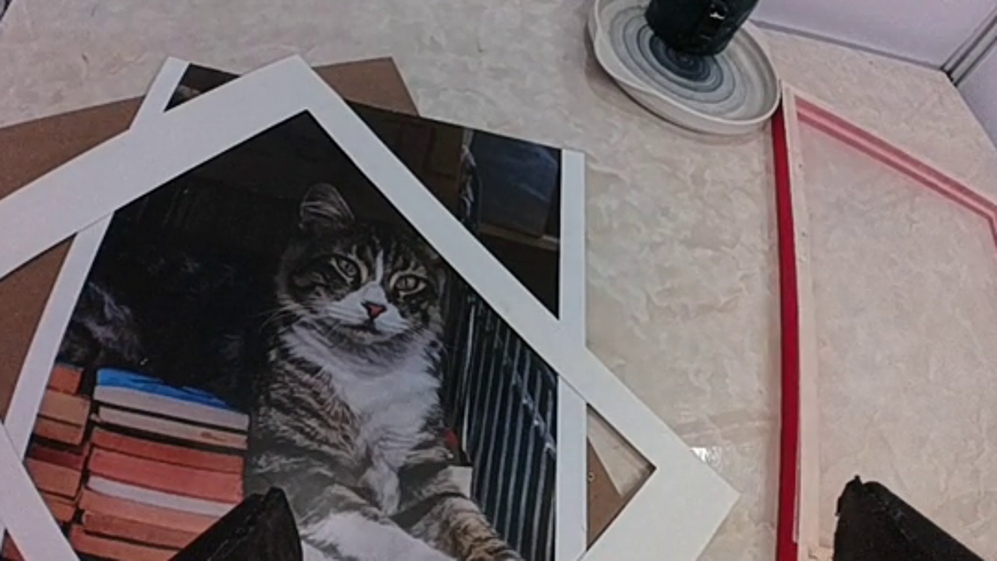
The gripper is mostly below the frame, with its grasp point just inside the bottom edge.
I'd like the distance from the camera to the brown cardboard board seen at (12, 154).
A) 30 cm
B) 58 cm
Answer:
A) 30 cm
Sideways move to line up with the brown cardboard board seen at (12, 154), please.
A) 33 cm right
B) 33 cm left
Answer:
B) 33 cm left
